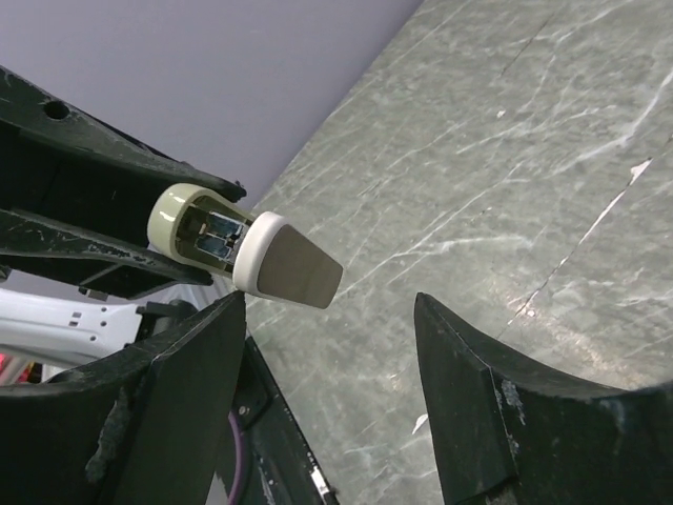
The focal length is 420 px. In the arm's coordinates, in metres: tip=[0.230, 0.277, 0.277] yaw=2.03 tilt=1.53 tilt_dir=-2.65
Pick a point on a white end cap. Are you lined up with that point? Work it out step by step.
White end cap: pixel (248, 247)
Where the gripper would land, going straight down: (548, 437)
Error right in the picture ~ -0.005 m
Error up in the picture ~ 0.006 m
Picture right, in the arm's axes = (cos(yaw), sin(yaw)) = (cos(2.03), sin(2.03)) = (-0.443, 0.896)
Picture up, in the arm's axes = (-sin(yaw), cos(yaw)) = (-0.896, -0.443)
Move = error right * picture right + error up * picture up = -0.005 * (-0.443, 0.896) + 0.006 * (-0.896, -0.443) = (-0.003, -0.007) m
New position = tip + move = (0.230, 0.277) + (-0.003, -0.007) = (0.227, 0.270) m
Length of the move = sqrt((-0.003)**2 + (-0.007)**2) = 0.008 m
Lined up (within 0.02 m)? 0.008 < 0.02, so yes
